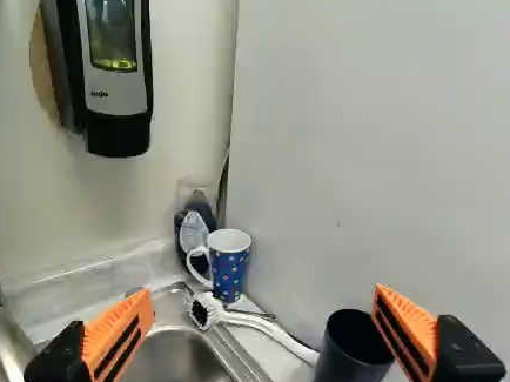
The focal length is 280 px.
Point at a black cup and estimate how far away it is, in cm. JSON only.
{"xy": [349, 375], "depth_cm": 33.6}
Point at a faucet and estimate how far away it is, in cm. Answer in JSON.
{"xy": [5, 352], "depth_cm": 24.5}
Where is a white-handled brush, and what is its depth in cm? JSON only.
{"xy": [206, 312], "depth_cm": 52.8}
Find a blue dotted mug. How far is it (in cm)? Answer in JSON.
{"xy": [227, 249], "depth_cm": 55.2}
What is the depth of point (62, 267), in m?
0.515
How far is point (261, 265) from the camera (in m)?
0.580
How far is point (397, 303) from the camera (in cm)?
15.1
